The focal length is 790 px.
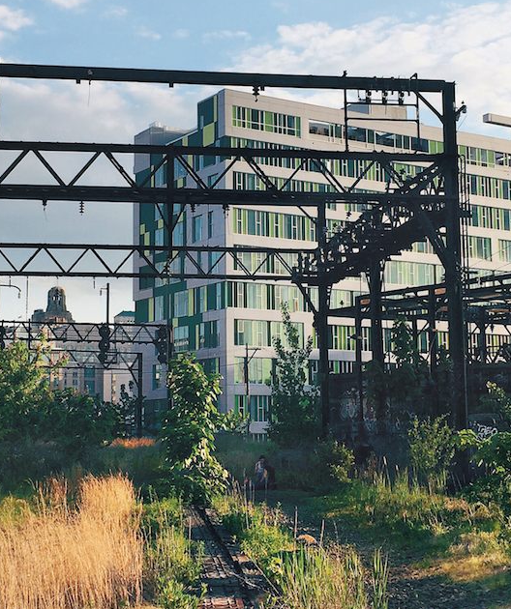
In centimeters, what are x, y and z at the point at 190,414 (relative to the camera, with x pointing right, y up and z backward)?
(-131, -219, -1558)

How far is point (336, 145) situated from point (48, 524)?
60.9 metres

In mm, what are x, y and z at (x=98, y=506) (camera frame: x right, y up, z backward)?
(-2466, -3162, -12143)

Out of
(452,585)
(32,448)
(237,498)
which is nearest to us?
(452,585)

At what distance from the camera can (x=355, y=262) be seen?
24454mm

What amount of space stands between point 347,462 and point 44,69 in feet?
38.6

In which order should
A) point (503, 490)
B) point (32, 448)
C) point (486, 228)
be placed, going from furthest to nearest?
point (486, 228) > point (32, 448) > point (503, 490)

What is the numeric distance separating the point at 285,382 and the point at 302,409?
5.12 ft

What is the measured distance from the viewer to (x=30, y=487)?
625 inches

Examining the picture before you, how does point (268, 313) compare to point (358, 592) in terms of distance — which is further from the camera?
point (268, 313)

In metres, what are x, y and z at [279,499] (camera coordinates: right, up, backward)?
(0.54, -4.53, -18.24)

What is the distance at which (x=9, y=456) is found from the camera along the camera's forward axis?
59.0 ft

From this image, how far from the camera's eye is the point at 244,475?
19.6 metres

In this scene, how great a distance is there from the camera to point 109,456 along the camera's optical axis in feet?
70.7

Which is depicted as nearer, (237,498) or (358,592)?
(358,592)

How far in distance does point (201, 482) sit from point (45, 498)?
306cm

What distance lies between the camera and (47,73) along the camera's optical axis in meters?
16.1

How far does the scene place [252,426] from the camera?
6160 centimetres

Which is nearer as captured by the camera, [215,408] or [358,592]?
[358,592]

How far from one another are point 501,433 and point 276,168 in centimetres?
5431

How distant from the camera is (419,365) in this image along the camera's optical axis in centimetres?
2640

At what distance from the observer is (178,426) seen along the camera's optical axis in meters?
15.3

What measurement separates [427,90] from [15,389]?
11.8 m
